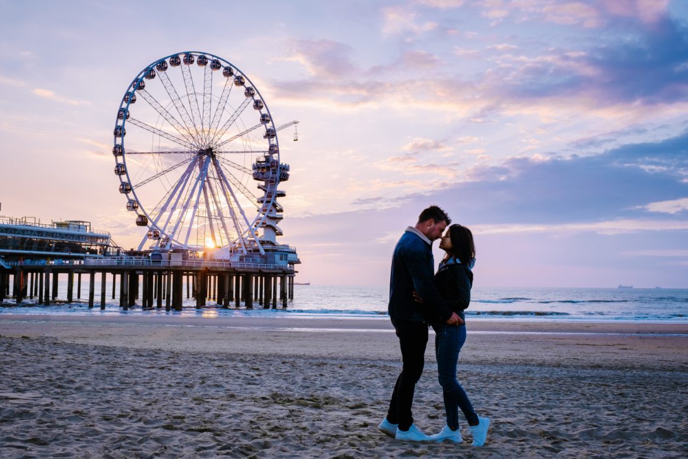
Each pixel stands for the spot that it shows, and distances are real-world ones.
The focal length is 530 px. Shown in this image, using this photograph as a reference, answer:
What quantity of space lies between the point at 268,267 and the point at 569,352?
100.0 feet

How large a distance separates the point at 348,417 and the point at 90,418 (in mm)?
2322

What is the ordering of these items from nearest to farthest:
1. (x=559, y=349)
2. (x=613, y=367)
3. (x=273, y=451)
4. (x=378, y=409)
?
(x=273, y=451) → (x=378, y=409) → (x=613, y=367) → (x=559, y=349)

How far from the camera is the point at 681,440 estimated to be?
4.51 metres

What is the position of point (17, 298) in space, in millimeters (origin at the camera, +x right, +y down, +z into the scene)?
(-28096, 5920, 44964)

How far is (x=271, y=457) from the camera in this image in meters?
3.82

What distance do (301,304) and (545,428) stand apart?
52.1 metres

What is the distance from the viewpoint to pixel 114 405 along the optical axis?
5106mm

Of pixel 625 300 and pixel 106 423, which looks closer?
pixel 106 423

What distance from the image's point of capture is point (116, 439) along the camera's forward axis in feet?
13.2

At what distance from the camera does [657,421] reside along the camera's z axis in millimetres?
5260

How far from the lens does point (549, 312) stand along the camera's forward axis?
40.0m

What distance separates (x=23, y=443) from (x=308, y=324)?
20.2 m

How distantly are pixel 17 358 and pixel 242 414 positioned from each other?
4.47 meters

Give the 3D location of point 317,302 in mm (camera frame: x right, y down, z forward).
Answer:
(-3200, 8886, 64512)

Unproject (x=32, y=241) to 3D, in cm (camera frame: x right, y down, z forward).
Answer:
(-3487, 132, 5858)

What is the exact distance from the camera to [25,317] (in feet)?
83.1

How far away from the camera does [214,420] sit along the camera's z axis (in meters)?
4.78

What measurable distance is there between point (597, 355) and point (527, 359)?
100 inches

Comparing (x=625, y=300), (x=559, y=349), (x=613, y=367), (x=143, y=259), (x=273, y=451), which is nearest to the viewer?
(x=273, y=451)

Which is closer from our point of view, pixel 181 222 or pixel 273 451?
pixel 273 451

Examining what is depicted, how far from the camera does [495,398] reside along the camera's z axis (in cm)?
644

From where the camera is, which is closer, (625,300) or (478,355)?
(478,355)
